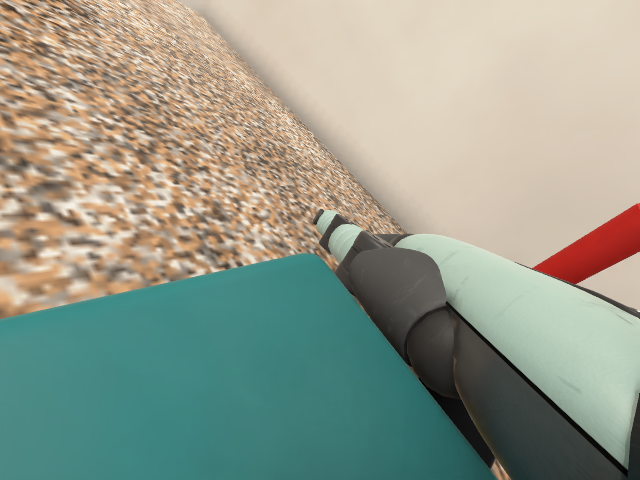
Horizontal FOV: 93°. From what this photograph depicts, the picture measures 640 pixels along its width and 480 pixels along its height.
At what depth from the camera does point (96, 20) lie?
30.4cm

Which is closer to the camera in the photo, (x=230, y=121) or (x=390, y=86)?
(x=230, y=121)

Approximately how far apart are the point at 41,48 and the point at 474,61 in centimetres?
42.3

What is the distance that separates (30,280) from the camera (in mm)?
111

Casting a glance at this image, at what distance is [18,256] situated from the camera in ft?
0.38

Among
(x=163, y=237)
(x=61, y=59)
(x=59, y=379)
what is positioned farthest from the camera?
(x=61, y=59)

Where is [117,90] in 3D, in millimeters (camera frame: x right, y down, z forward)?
(-159, -117, 237)

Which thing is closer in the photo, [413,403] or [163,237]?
[413,403]

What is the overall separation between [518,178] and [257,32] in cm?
50.5

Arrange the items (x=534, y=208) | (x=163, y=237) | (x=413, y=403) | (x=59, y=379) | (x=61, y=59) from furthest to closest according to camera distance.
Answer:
1. (x=534, y=208)
2. (x=61, y=59)
3. (x=163, y=237)
4. (x=413, y=403)
5. (x=59, y=379)

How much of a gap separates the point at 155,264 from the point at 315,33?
48.8 centimetres

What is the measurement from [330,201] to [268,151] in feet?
0.29

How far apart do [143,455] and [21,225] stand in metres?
0.15

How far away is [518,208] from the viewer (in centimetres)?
35.7

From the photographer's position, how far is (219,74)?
42.3 centimetres

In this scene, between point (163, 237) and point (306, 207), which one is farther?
point (306, 207)

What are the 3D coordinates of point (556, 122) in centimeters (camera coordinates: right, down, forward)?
(25.9, -12.9, 33.0)

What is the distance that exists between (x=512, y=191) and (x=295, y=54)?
402mm

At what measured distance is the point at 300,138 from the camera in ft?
1.45

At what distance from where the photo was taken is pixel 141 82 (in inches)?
10.61

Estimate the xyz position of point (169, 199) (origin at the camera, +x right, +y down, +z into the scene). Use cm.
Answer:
(-9.3, -2.5, 18.6)

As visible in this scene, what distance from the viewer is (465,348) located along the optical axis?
0.202 ft

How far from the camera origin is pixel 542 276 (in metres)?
0.07
